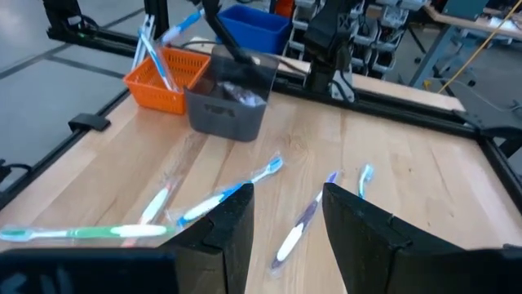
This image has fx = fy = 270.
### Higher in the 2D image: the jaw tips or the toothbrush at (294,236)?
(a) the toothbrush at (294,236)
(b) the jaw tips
(b) the jaw tips

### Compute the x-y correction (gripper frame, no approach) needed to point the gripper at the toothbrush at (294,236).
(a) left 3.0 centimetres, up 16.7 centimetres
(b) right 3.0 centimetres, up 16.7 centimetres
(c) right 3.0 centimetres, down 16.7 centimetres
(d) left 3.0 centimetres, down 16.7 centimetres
(c) right 3.0 centimetres, down 16.7 centimetres

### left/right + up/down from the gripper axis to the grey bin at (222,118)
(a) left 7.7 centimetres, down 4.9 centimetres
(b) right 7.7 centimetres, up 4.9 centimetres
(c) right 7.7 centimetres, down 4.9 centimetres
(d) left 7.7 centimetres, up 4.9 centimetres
(a) left 7.7 centimetres, down 4.9 centimetres

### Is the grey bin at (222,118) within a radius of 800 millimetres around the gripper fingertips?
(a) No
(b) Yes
(b) Yes

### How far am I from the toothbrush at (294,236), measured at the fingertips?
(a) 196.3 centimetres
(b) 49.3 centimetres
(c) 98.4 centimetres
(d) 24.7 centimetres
(d) 24.7 centimetres

